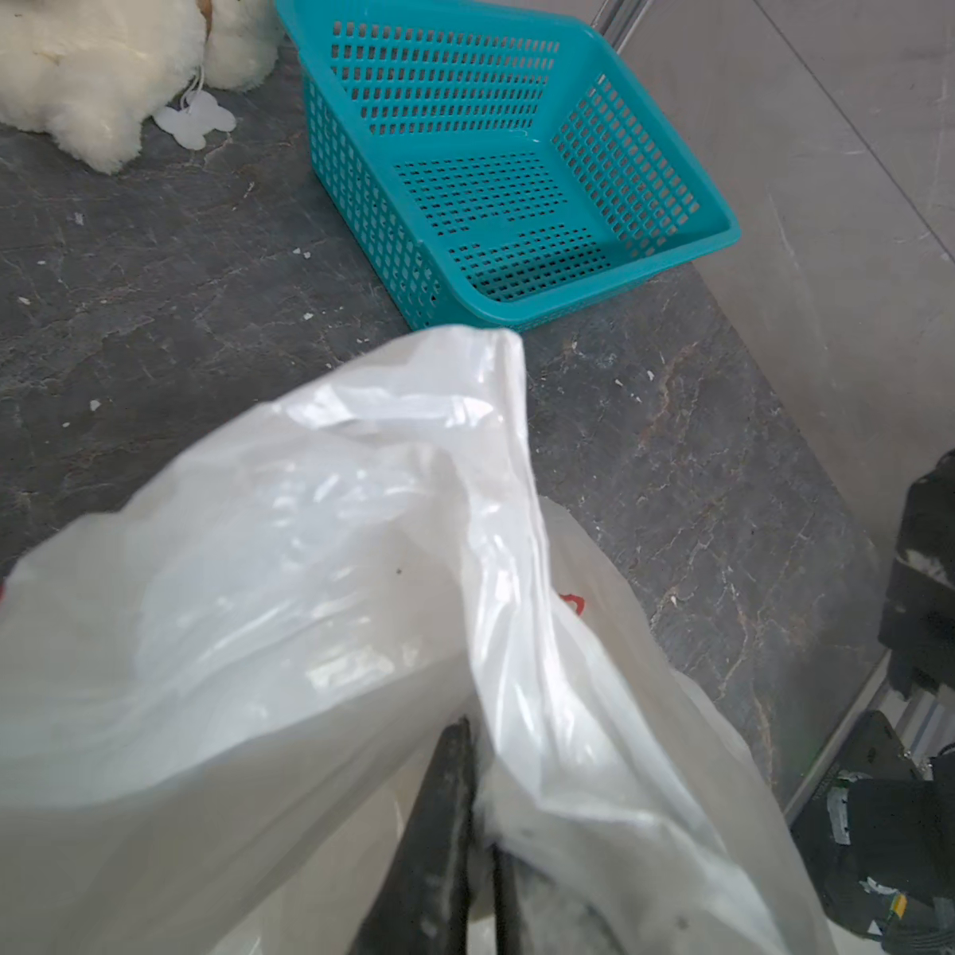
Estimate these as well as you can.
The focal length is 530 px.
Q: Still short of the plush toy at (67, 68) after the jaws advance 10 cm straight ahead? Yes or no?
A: yes
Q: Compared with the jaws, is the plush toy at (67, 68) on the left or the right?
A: left
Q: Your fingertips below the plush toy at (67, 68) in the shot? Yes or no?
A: yes
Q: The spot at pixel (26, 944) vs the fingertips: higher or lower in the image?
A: lower
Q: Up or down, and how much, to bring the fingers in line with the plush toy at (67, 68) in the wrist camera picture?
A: up 13.6 cm
